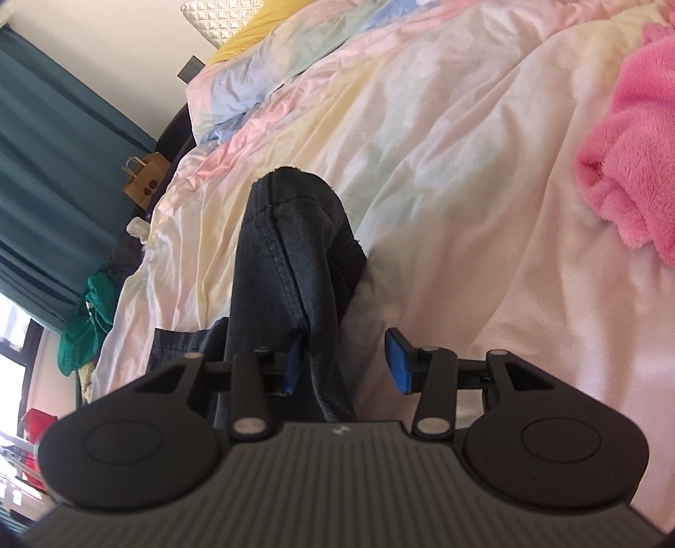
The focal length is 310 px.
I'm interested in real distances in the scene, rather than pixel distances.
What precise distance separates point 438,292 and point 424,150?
132 millimetres

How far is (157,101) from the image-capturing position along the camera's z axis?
54.66 inches

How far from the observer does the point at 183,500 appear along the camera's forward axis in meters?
0.034

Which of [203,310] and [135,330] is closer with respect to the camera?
[203,310]

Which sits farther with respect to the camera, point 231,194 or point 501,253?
point 231,194

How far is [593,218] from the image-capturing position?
13.0 cm

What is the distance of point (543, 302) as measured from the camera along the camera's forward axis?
0.437ft

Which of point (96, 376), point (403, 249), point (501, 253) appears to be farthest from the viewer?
point (96, 376)

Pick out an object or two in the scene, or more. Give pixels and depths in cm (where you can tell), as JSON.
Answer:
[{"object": "pink fluffy garment", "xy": [633, 148]}, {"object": "pastel bedding", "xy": [422, 127], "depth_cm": 25.8}, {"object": "shorts", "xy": [291, 261]}]

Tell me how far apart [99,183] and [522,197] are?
1.961 m

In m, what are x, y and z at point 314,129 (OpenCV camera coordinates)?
(-0.038, -0.175, 0.391)

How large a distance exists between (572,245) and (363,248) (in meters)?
0.143

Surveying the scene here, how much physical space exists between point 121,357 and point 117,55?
162.1 centimetres

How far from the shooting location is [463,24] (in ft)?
0.827

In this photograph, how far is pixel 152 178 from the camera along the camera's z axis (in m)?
1.385

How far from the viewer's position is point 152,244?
64.1 centimetres

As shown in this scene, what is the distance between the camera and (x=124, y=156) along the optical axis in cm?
149.5

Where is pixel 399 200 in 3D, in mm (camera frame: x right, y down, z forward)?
(42, -46, 232)
